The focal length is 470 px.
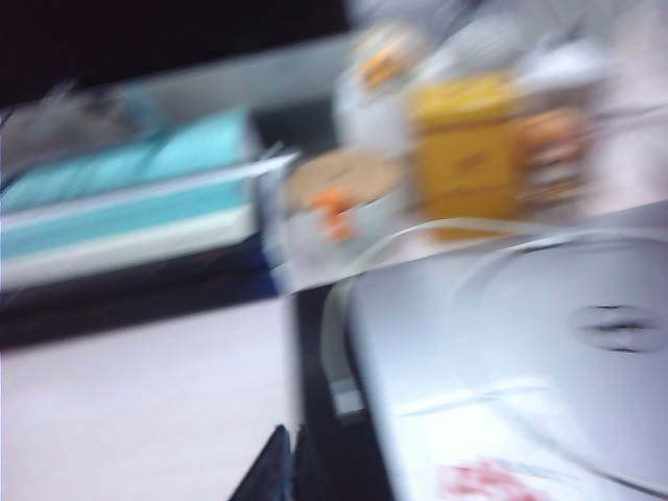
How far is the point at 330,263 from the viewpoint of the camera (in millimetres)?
454

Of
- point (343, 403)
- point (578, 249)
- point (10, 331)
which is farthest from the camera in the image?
point (10, 331)

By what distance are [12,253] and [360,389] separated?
33.0 centimetres

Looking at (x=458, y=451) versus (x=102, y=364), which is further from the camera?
(x=102, y=364)

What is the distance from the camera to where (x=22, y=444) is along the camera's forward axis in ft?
1.155

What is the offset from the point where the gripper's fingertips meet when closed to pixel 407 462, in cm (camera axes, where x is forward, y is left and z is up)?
(16.9, -4.7, -8.2)

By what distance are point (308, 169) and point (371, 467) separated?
26.9 cm

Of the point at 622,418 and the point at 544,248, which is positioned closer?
the point at 622,418

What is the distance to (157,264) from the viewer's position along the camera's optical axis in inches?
16.84

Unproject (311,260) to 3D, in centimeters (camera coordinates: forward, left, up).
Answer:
(47.3, 2.8, -1.1)

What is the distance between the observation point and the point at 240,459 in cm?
31.1

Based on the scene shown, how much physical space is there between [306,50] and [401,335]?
16.08 inches

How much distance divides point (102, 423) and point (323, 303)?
19.1cm

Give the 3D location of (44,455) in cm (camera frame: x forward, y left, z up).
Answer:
(34.0, 21.2, -14.8)

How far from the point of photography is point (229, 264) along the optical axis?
42.0cm

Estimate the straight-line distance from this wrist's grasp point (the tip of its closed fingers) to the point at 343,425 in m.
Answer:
0.231

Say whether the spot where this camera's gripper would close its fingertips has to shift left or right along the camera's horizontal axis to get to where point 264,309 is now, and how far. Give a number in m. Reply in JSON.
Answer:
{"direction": "left", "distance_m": 0.059}

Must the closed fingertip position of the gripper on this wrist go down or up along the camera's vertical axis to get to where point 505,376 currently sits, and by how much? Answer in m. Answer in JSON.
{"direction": "down", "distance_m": 0.042}

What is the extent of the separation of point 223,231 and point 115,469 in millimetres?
201

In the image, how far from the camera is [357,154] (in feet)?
1.504

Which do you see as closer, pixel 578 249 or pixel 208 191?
pixel 578 249

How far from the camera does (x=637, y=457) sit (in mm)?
244

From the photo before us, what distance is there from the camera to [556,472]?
24.6 centimetres

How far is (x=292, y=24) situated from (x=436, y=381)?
0.313 m

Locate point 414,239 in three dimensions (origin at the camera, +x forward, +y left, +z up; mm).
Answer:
(465, -73, 9)

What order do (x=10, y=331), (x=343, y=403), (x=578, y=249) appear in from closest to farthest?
(x=343, y=403)
(x=578, y=249)
(x=10, y=331)

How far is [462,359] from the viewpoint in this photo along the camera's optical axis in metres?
0.313
